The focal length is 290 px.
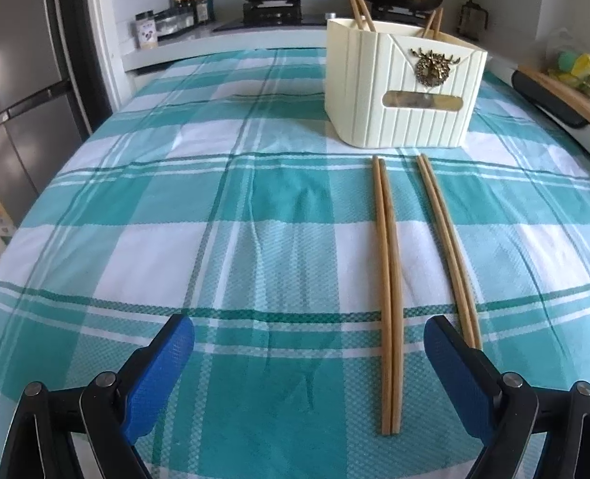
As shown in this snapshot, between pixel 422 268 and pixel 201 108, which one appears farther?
pixel 201 108

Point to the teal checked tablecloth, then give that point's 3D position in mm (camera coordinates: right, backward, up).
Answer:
(167, 206), at (-110, -236, 28)

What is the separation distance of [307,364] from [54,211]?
304 millimetres

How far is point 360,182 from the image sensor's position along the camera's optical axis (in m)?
0.249

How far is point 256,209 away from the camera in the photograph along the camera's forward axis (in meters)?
0.229

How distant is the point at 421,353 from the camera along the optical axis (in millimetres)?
145

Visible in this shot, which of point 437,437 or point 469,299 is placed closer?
point 437,437

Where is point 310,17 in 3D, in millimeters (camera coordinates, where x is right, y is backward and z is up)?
(44, -770, 736)

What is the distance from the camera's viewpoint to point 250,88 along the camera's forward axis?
42.2cm

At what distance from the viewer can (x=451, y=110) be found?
0.847 feet

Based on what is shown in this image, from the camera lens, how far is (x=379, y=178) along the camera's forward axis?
0.242 meters

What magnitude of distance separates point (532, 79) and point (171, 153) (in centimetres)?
73.7

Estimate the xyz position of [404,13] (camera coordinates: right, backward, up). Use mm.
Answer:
(350, -701, 744)

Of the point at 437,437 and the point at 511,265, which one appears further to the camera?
the point at 511,265

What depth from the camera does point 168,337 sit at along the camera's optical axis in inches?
3.70

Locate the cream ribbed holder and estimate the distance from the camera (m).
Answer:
(405, 83), 0.235 m

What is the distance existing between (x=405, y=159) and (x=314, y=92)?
204 millimetres

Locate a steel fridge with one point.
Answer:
(1,78)

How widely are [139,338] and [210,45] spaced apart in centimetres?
70.7

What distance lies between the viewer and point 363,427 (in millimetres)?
121
